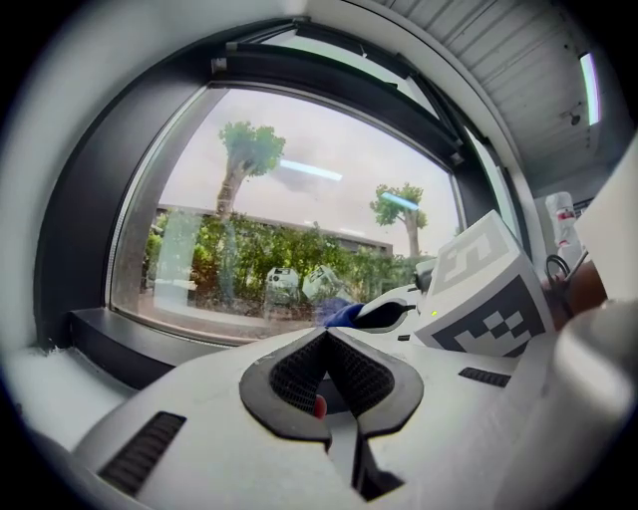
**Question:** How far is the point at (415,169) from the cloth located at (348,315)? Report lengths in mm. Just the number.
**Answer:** 479

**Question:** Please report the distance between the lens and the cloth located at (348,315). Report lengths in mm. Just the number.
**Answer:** 179

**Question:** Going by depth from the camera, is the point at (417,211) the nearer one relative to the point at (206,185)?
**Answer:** No

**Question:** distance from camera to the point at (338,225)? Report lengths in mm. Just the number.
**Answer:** 284

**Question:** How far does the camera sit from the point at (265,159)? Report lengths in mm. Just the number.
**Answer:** 266

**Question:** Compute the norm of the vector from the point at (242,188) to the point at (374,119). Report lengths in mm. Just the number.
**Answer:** 423

